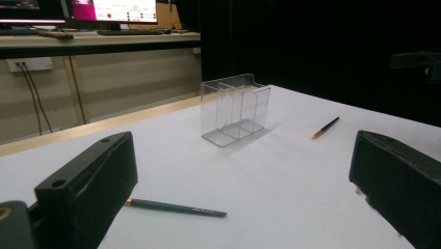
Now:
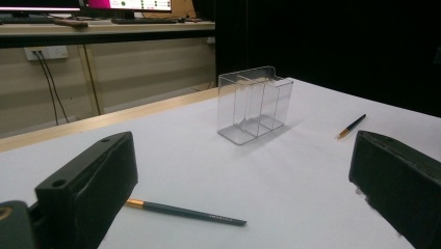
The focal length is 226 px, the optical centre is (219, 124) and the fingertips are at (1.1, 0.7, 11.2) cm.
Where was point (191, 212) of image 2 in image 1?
[175, 206]
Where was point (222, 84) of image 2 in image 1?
[205, 92]
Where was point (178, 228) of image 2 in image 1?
[163, 221]
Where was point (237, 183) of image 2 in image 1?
[219, 180]
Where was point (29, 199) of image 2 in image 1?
[28, 200]
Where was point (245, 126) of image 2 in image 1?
[227, 129]
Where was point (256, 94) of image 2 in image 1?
[236, 100]
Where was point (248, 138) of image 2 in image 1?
[230, 141]
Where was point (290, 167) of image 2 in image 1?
[269, 165]
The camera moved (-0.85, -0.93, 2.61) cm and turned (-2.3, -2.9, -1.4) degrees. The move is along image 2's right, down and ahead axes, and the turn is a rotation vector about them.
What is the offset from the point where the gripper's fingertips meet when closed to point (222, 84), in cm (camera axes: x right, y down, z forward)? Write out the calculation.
Match in image 1: (205, 92)
Lens distortion: small
With the camera's turn undone = (205, 92) rotated by (2.3, 2.9, 1.4) degrees = (217, 83)
Parallax in x = 217 - 222 = -5 px, too small to triangulate
Estimated depth ≈ 34.6 cm
Right of the camera ≈ 0.3 cm
Down from the camera ≈ -6.1 cm
From the fingertips = (right, down, depth) - fingertips = (0.3, -6.1, 34.6) - (1.1, 0.7, 11.2) = (-0.8, -6.8, 23.4) cm
If I closed now, would that point be between the fingertips? no
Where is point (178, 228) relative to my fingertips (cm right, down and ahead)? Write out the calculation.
Match in image 1: (163, 221)
Lens distortion: small
With the camera's turn undone = (163, 221) rotated by (2.3, 2.9, 1.4) degrees = (174, 208)
Parallax in y = 208 - 228 = -20 px
Pixels from centre = 208 - 124 = 84 px
Depth = (focal length * move down - pixels from centre * move ahead) / parallax = (226 * (-0.93) - 84 * 2.61) / (-20) = (-210.18 - 219.24) / (-20) = -429.42 / (-20) = 21.5 cm
Right of the camera ≈ -4.0 cm
Down from the camera ≈ 10.0 cm
From the fingertips = (right, down, depth) - fingertips = (-4.0, 10.0, 21.5) - (1.1, 0.7, 11.2) = (-5.1, 9.3, 10.3) cm
If I closed now, would that point be between the fingertips? no
